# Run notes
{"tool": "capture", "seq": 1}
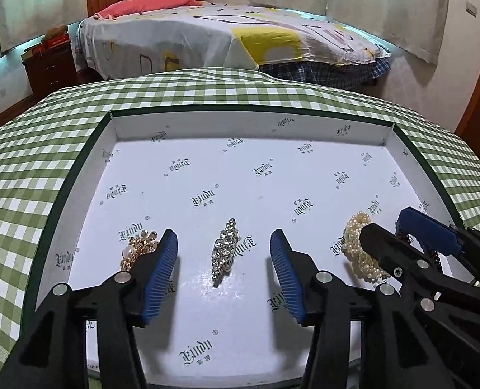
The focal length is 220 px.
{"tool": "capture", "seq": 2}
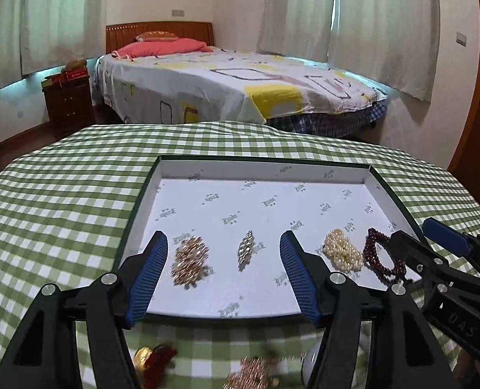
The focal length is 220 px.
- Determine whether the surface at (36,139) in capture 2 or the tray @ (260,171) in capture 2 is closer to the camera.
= tray @ (260,171) in capture 2
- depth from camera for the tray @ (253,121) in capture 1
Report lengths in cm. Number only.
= 20.9
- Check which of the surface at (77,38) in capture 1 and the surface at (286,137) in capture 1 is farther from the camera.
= surface at (77,38) in capture 1
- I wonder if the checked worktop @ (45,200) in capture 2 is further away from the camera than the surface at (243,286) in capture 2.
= yes
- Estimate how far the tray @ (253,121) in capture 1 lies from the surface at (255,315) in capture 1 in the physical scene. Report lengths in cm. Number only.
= 17.1
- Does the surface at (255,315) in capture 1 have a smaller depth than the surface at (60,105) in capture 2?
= yes
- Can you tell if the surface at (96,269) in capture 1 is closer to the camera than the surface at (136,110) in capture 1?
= yes
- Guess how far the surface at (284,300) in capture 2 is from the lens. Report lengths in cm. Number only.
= 18.1
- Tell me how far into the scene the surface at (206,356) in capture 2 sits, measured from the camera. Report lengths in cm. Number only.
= 13.6
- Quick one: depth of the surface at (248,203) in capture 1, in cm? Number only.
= 16.9
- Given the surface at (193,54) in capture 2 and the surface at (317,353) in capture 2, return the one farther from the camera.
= surface at (193,54) in capture 2
